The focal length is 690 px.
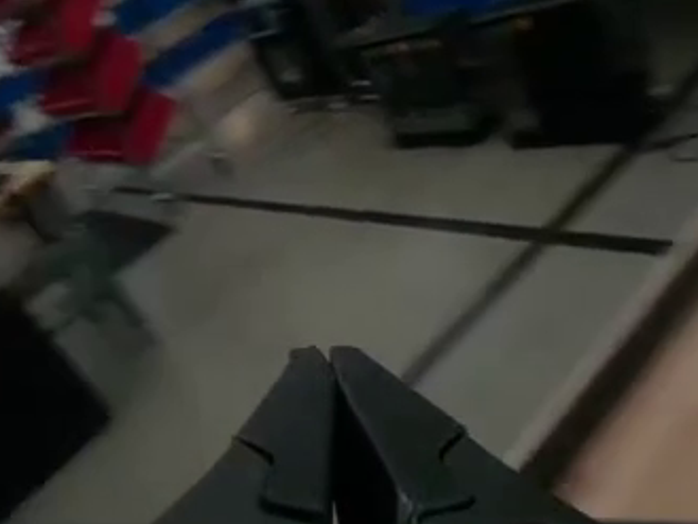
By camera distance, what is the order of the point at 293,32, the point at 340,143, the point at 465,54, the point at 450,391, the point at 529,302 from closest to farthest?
1. the point at 450,391
2. the point at 529,302
3. the point at 465,54
4. the point at 340,143
5. the point at 293,32

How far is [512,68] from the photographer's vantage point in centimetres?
263.5

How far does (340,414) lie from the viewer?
8.4 cm

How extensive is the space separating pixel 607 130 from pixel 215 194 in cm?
212.0

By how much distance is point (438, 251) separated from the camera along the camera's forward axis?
7.946ft

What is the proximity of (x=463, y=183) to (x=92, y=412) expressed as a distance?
164.2 centimetres

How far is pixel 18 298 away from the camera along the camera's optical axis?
2197 millimetres

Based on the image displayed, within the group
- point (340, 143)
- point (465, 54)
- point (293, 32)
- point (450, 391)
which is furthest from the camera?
point (293, 32)

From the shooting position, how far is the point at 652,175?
7.493 feet

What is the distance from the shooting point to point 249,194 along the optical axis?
3.630 meters

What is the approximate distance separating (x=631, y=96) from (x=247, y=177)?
207.8cm

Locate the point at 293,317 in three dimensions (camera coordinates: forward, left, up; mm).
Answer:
(2462, 205, -197)

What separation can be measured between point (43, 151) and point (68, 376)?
2.183 m

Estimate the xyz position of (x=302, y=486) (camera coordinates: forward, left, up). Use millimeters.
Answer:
(64, 5, -21)

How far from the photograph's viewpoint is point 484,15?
2.619 meters

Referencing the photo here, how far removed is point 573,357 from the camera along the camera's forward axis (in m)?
1.768

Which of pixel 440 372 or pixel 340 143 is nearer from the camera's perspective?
pixel 440 372

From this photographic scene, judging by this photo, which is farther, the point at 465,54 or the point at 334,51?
the point at 334,51

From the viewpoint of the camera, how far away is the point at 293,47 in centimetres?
412.8

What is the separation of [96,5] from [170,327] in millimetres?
1923

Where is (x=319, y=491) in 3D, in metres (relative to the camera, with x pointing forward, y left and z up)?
(0.064, 0.003, -0.021)

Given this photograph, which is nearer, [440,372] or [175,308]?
[440,372]

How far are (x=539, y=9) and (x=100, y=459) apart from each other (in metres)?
2.111
